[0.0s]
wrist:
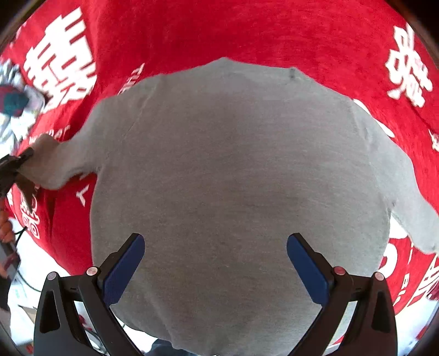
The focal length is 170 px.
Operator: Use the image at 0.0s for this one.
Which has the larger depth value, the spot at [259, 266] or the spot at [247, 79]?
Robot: the spot at [247, 79]
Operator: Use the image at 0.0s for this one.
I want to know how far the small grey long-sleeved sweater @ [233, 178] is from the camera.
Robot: 17.8 centimetres
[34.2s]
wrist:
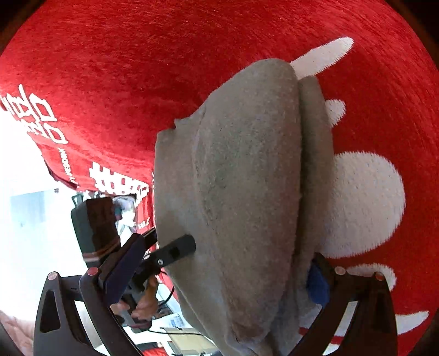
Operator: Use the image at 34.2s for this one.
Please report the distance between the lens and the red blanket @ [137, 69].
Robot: 15.0 centimetres
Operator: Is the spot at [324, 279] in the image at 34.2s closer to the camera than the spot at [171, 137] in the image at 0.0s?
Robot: yes
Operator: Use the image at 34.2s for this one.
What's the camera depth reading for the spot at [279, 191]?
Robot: 7.8 centimetres
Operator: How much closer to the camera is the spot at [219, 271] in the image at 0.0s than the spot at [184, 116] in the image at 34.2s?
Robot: 7.7 centimetres
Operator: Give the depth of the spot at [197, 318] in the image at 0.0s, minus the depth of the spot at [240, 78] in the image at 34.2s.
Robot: 6.1 centimetres
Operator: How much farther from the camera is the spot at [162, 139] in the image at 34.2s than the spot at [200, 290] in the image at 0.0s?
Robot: 7.7 centimetres
